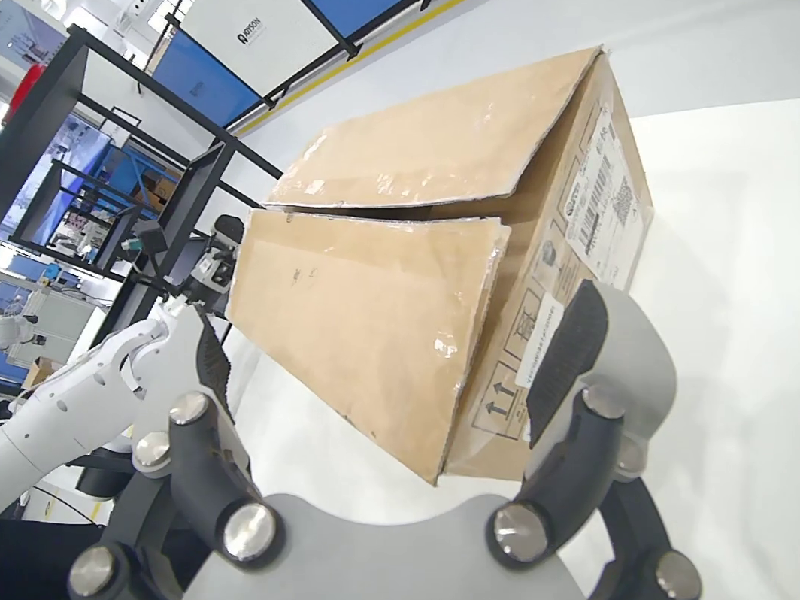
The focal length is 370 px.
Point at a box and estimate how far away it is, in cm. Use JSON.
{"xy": [431, 239], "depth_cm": 18.9}
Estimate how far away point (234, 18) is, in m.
2.75
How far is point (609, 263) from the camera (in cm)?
24.6
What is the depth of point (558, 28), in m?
1.40
